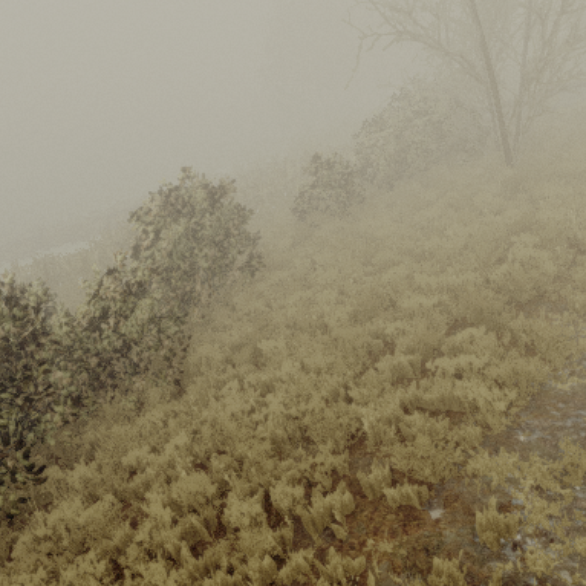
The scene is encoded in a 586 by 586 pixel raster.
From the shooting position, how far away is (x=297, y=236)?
50.4ft

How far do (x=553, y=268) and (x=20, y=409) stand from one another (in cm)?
854

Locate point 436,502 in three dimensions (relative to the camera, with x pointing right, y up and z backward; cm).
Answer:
(143, -216, -539)

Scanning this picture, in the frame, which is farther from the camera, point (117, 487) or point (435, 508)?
point (117, 487)

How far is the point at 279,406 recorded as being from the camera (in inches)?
274

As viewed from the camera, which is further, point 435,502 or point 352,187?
point 352,187

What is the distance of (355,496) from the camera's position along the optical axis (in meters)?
5.71

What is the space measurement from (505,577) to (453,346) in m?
3.75

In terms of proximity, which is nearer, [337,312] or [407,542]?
[407,542]

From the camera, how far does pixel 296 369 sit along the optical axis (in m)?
7.98

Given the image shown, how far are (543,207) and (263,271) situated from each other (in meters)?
6.37

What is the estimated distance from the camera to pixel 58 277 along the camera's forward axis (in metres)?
22.0

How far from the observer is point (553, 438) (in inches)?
230

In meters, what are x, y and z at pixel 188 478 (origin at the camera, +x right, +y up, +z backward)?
(-1.34, -2.32, -6.06)

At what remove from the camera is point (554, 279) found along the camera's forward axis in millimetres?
9255

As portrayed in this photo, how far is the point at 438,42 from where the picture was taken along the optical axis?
14268mm

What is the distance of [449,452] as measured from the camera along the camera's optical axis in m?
5.56

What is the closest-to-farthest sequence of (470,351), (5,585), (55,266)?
(5,585) < (470,351) < (55,266)

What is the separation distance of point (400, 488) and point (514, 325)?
3335mm

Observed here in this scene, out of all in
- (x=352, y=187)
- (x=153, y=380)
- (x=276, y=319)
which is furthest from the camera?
(x=352, y=187)

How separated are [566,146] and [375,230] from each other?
7170 mm

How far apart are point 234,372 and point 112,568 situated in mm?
3794
